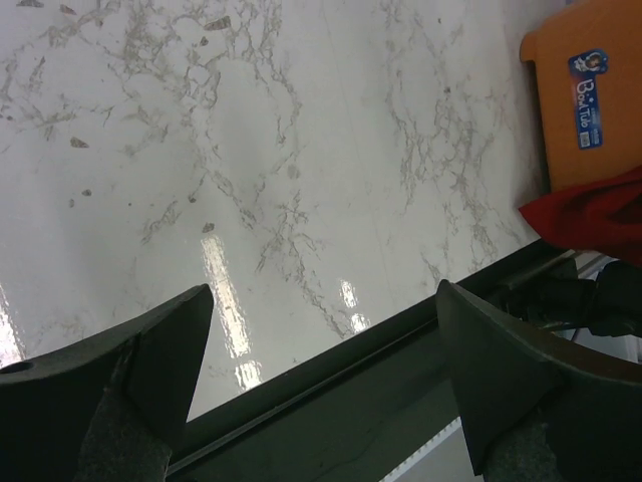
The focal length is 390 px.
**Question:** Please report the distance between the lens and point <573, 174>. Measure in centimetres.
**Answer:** It's about 53.3 cm away.

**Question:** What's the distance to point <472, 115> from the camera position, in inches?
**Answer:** Looks like 19.8 in.

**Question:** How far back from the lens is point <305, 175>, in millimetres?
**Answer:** The depth is 363 mm.

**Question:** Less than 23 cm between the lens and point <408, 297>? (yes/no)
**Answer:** No

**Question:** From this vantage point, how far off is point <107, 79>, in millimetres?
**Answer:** It's about 275 mm away.

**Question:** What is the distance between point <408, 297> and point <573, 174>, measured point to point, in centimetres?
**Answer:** 30.9 cm or so.

